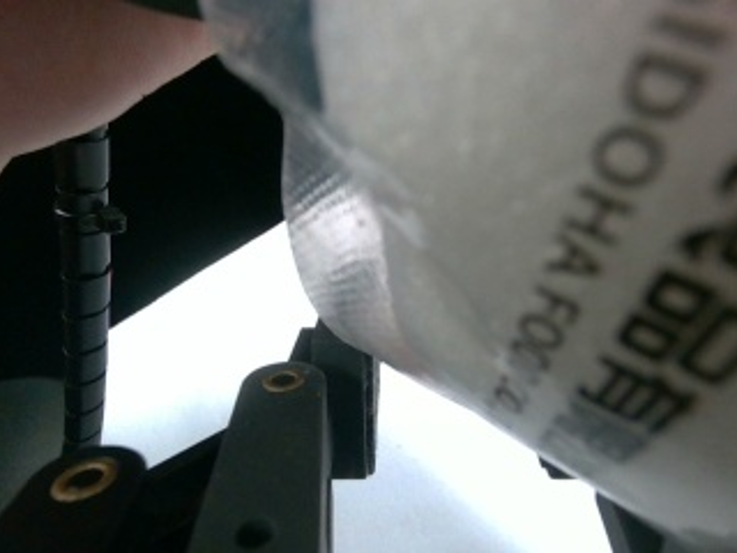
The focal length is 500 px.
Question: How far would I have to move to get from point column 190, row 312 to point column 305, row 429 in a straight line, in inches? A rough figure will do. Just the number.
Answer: 12

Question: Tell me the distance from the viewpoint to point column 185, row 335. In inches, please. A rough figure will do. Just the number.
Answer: 13

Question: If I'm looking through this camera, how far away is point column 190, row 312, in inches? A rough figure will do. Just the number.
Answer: 14

